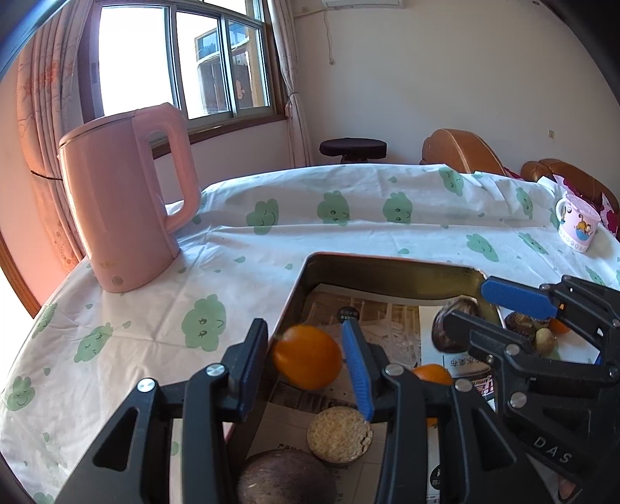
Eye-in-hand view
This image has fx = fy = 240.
1. Estimate how far the pink kettle near column 124, row 202 lies from the spot at pixel column 247, row 391 in the physical scene. Report lengths in m.
I'd say 0.259 m.
2. Tell me which of the spot at pixel column 294, row 137 and the pink kettle near column 124, row 202 is more distant from the lens.
It's the spot at pixel column 294, row 137.
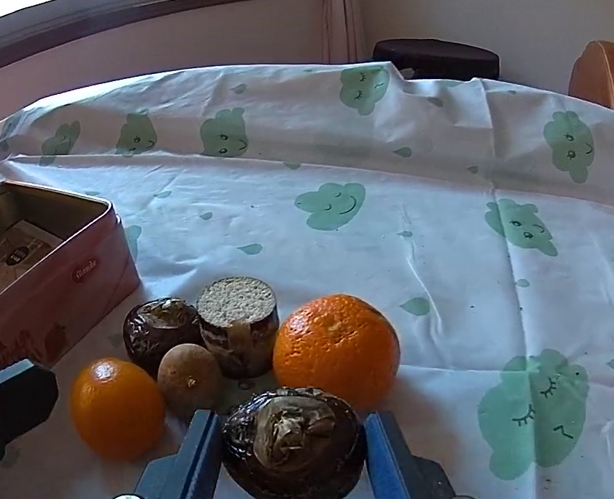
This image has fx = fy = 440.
3. Estimate how far the dark wrinkled fruit near column 294, row 448 lies from the spot at pixel column 30, row 114 in the physical scene. Report lengths in m.
I'd say 0.499 m.
4. Tell me which of the counter near column 607, row 459 and the dark wrinkled fruit near column 294, row 448 is more distant from the lens.
It's the counter.
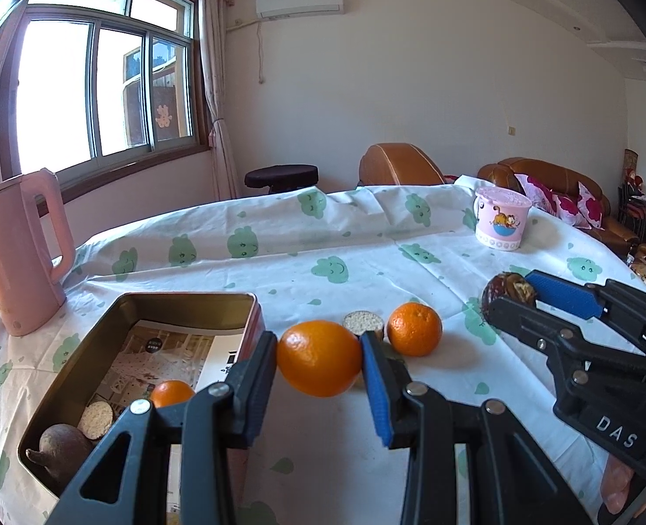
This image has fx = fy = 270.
5. Estimate how far the stool near column 282, row 176 lies from the chair near column 396, row 164 in the physical scene. Report lengths in m.
I'd say 0.941 m.
6. Tell me which of the stool near column 282, row 176 and the open metal tin near column 185, row 295 is more distant from the lens.
It's the stool.
